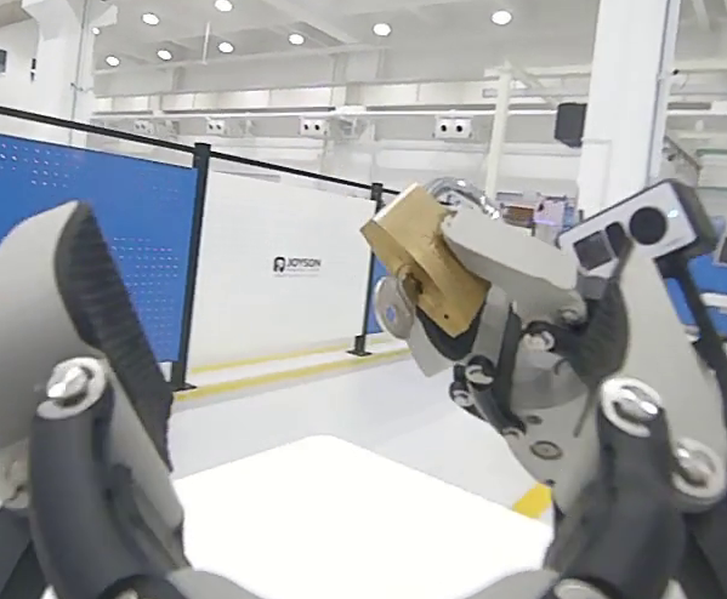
**What's the z-distance of the point at (398, 564) from the camera?**
22.3 inches

**Looking at this photo, what's the depth of the point at (405, 267)?**
7.1 inches

**If you stretched a string from the point at (270, 351) straight to the lock at pixel (427, 255), how long would it be?**
121.7 inches

